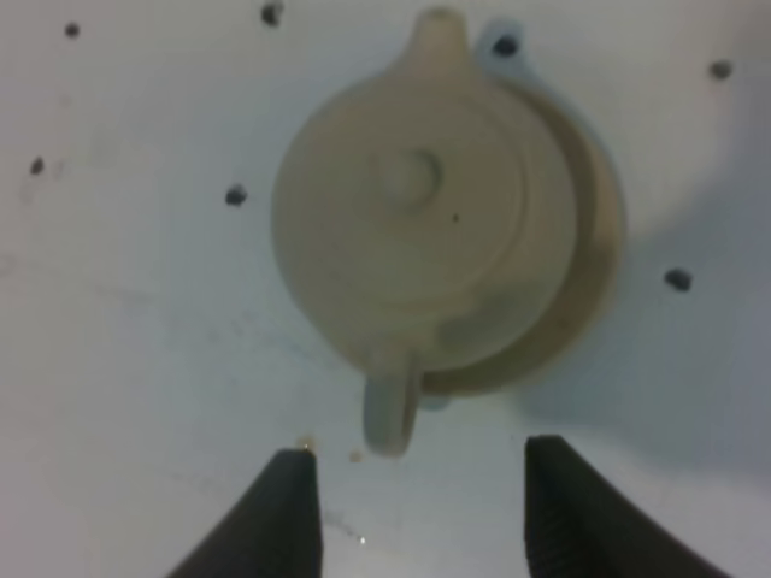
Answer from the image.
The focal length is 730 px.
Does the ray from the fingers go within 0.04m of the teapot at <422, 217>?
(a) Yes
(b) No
a
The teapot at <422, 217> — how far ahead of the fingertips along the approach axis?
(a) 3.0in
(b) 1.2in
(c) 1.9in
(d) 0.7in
a
